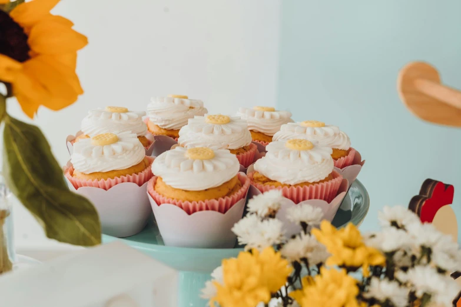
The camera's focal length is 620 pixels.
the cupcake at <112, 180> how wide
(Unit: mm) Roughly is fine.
67
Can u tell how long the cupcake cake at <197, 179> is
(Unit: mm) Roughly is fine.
76
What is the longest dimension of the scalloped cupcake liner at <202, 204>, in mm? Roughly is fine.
74
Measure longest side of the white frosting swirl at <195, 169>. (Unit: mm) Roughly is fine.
69
